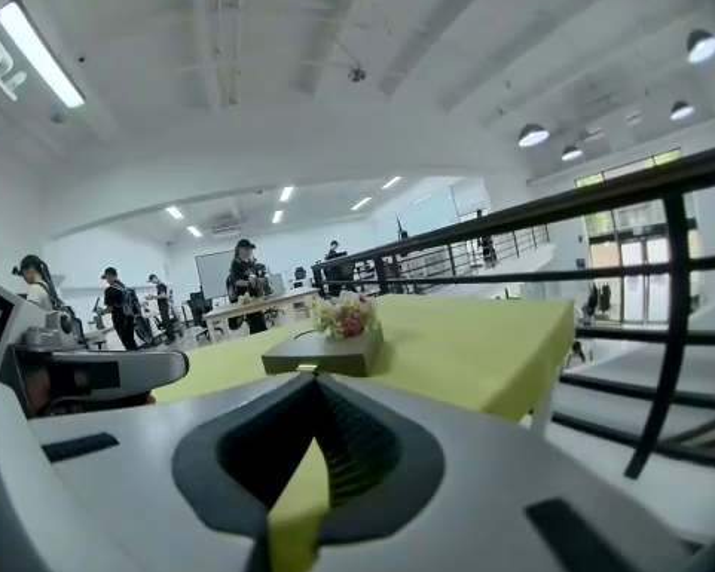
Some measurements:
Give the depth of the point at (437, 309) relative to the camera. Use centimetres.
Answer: 71.1
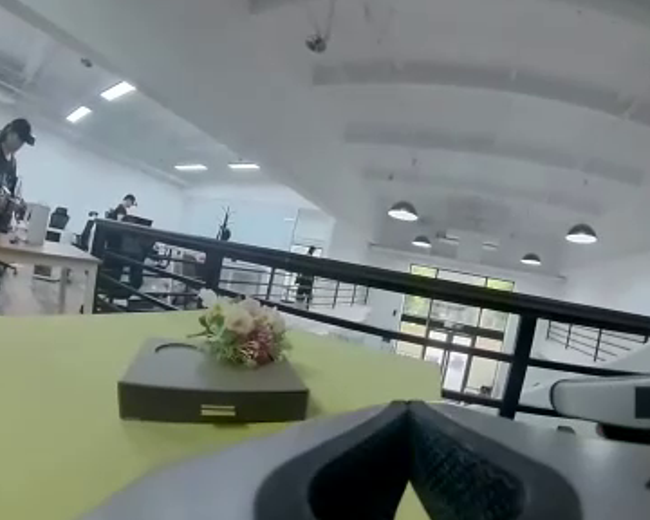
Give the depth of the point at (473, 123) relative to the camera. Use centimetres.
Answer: 332.3
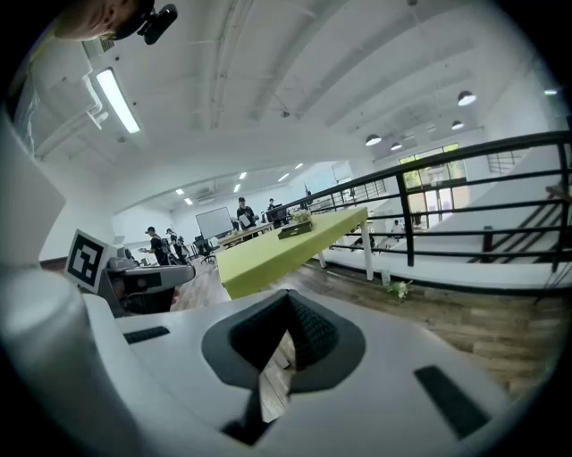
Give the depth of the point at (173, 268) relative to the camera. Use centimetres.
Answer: 14.5
